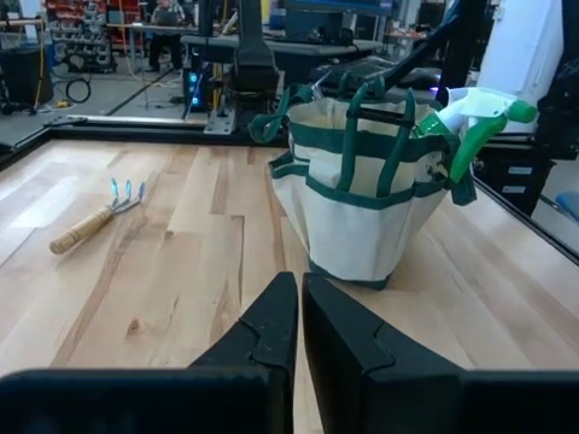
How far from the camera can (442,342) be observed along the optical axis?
336mm

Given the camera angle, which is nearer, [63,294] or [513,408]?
[513,408]

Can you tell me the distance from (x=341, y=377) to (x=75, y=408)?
0.049 meters

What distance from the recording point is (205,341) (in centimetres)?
30.5

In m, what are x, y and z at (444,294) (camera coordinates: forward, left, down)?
(0.392, -0.151, 0.076)

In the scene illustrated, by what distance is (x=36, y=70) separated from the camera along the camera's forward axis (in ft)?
9.796

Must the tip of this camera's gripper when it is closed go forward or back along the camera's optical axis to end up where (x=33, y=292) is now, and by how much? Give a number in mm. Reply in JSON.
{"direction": "forward", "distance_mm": 221}

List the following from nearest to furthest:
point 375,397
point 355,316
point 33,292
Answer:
1. point 375,397
2. point 355,316
3. point 33,292

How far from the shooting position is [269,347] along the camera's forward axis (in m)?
0.064

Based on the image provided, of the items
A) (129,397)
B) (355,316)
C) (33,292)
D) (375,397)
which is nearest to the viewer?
(129,397)

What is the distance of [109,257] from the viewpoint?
37.6 centimetres

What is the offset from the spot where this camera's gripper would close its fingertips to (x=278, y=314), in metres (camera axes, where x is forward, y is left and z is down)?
(-0.032, 0.005, -0.001)

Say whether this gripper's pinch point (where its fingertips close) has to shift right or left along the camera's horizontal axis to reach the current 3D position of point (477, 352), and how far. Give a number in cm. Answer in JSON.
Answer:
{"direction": "right", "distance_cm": 15.2}

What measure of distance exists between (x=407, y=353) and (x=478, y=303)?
36.5 centimetres

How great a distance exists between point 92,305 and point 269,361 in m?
0.322

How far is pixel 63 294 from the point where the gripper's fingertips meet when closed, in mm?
307

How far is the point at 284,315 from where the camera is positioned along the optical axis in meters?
0.078

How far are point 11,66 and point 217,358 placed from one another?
3771 mm

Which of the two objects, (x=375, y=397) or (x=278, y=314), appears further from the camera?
(x=278, y=314)

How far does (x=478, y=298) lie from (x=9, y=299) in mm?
433

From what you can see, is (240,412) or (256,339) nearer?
(240,412)

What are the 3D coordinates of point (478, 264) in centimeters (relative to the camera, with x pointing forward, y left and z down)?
(44.4, -20.8, 5.3)

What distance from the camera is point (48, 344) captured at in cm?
28.9

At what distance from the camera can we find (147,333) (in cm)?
31.1

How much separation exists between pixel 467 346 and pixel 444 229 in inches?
7.52

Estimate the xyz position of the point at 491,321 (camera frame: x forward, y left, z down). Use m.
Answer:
(0.366, -0.184, 0.095)

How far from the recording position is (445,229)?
0.498m
